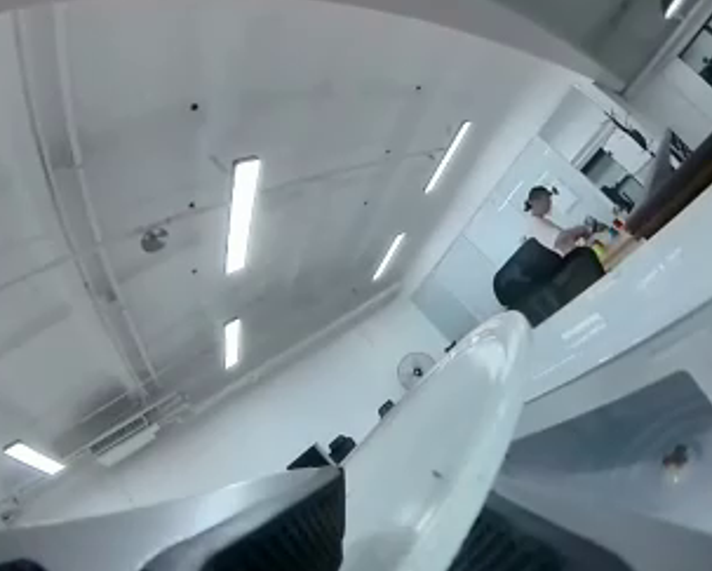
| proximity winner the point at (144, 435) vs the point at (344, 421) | The point at (144, 435) |
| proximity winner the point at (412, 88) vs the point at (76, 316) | The point at (76, 316) |
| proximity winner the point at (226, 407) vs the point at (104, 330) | The point at (104, 330) |
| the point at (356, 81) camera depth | 2.83 m |
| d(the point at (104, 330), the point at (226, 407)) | 1.96 m |
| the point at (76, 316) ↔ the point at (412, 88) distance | 3.67 m |
